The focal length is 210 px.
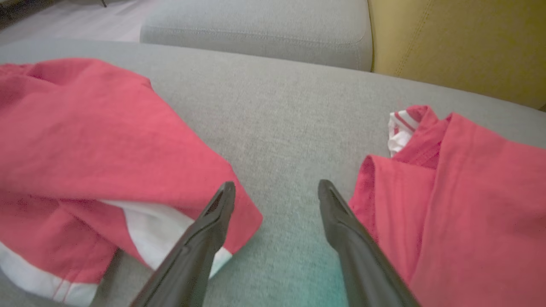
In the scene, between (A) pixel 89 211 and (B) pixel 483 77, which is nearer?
(A) pixel 89 211

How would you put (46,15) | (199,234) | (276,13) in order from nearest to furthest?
1. (199,234)
2. (276,13)
3. (46,15)

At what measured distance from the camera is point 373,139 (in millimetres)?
191

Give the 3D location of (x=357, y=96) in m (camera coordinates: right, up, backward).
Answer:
(0.095, 0.084, -0.236)

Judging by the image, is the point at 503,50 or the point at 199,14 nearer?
the point at 503,50

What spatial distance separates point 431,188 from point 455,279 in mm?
48

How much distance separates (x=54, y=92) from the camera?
0.156 metres

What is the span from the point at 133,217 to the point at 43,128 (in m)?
0.084

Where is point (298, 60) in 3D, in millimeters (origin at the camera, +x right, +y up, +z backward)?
(53, 230, -436)

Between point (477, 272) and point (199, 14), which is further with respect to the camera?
point (199, 14)

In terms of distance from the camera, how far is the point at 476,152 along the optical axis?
129 millimetres

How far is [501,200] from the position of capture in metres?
0.110

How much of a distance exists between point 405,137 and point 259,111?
0.135 m

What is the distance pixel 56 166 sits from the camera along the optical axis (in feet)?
0.397

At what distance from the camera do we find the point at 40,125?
0.130 metres

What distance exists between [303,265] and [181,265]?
0.087m

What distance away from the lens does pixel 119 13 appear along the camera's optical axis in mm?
1424

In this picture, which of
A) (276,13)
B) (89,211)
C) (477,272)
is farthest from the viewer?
(276,13)

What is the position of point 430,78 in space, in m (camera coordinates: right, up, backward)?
(0.283, 0.167, -0.370)

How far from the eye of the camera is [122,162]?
12.1 cm

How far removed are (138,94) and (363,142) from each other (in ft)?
0.615

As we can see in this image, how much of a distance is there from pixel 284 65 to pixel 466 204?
258mm

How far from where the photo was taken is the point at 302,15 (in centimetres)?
44.1
